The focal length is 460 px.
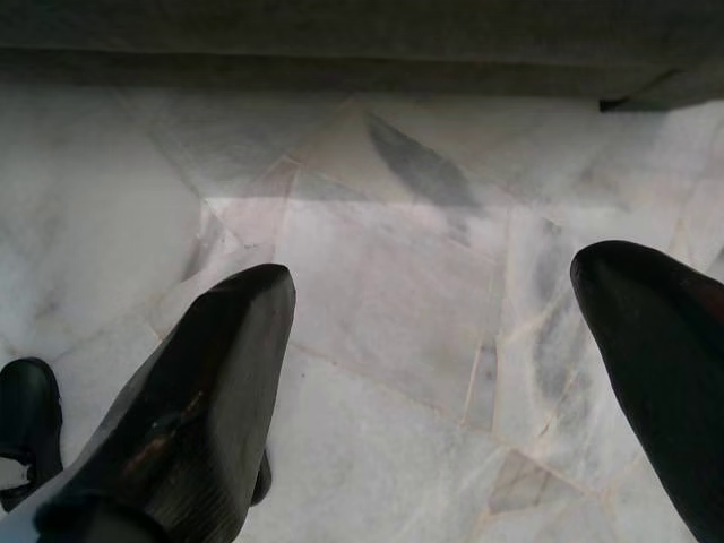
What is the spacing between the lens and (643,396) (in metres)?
0.081

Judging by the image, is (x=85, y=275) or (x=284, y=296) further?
(x=85, y=275)

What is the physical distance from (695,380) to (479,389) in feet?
2.070

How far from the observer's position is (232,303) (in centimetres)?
7.4

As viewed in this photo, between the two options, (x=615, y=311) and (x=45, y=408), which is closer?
(x=615, y=311)

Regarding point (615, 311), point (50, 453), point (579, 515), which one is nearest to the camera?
point (615, 311)

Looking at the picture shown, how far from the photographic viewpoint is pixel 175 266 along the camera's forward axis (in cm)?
62.6

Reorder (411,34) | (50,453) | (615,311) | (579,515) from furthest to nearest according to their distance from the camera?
(579,515)
(50,453)
(411,34)
(615,311)

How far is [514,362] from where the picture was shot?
0.672 metres

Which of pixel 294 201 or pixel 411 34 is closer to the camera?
pixel 411 34

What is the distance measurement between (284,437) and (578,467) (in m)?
0.436

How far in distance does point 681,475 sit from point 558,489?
714 mm

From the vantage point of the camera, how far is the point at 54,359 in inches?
23.75

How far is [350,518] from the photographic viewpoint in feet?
2.094

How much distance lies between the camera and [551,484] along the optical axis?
67.4 centimetres

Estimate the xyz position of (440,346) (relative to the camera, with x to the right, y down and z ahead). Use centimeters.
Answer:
(11.1, 11.5, 66.1)

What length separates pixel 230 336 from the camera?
6.7 centimetres

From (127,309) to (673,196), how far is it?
0.833 metres

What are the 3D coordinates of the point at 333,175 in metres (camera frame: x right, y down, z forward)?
(-0.043, -0.130, 0.654)

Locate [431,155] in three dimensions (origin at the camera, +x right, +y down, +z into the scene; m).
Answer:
(0.100, -0.164, 0.672)

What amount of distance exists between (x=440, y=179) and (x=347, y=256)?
0.178 meters

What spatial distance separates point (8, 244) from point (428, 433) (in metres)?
0.626

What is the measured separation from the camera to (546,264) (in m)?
0.684
